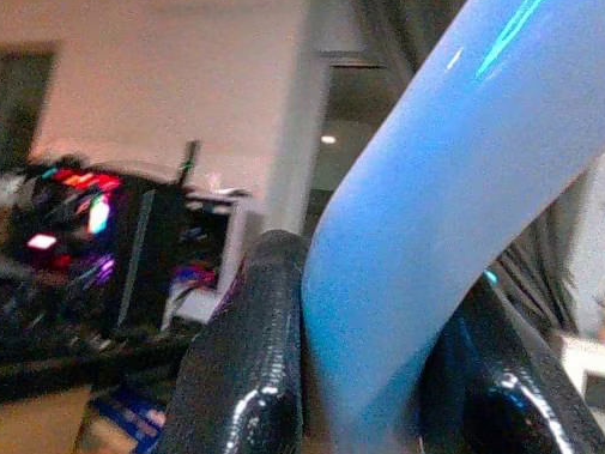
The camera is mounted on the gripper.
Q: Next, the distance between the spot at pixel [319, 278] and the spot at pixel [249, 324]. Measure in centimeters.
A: 1.2 cm
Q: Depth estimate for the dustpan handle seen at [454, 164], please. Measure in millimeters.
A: 58 mm
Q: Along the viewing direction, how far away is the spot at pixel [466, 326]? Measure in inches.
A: 2.5 in
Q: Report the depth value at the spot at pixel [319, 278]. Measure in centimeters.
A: 6.8 cm
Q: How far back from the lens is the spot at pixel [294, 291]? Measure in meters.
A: 0.070 m
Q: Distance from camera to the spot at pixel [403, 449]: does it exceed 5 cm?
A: Yes
